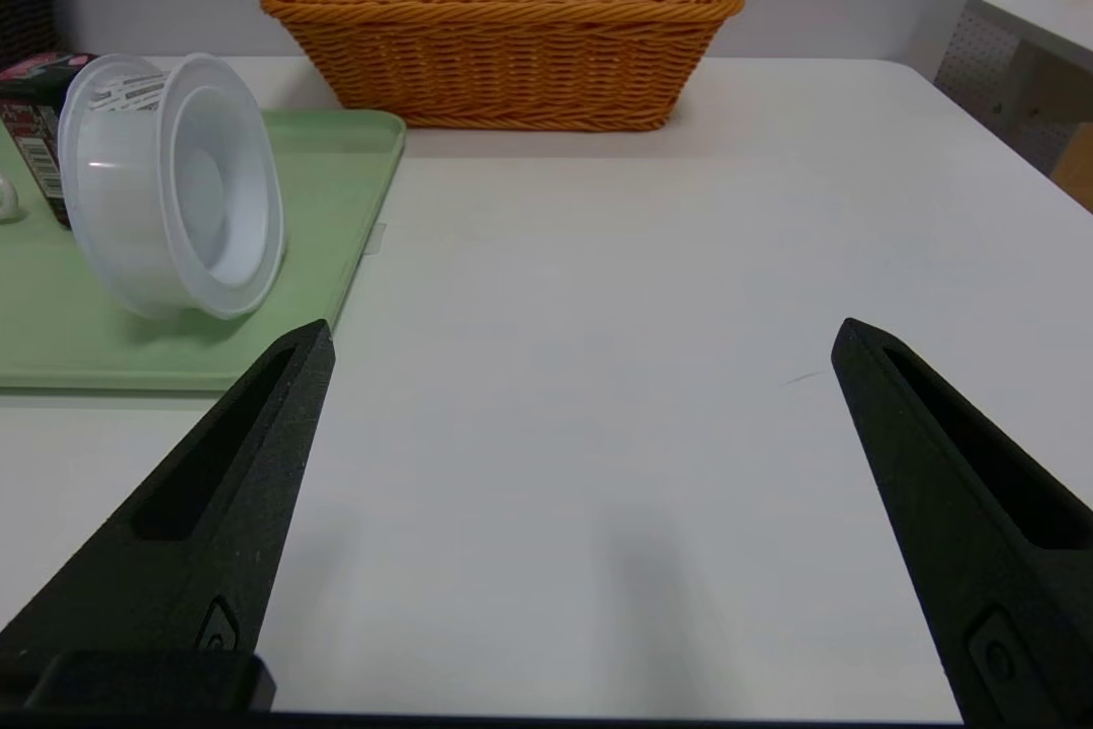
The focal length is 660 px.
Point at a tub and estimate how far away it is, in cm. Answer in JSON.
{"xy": [169, 187], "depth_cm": 23.4}
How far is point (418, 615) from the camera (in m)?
0.195
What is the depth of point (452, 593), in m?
0.201
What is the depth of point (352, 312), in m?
0.304
